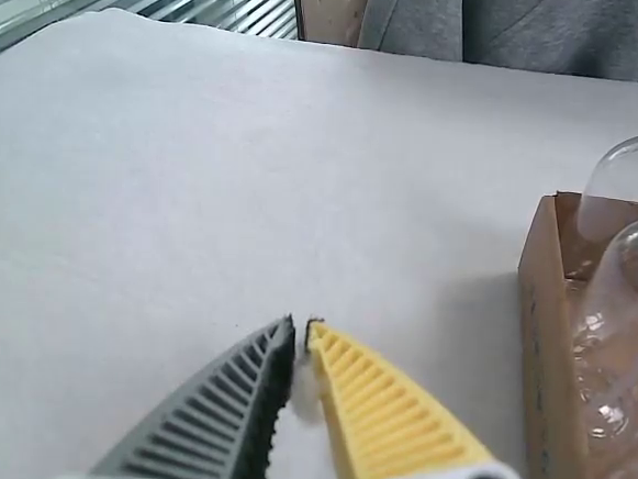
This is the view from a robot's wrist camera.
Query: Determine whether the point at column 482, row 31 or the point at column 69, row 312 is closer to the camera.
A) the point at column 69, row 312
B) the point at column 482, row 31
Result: A
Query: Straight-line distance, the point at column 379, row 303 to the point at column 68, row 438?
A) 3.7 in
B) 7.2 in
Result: B
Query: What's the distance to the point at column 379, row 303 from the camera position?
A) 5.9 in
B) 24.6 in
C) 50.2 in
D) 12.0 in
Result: D
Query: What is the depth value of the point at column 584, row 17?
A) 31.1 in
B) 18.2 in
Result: B
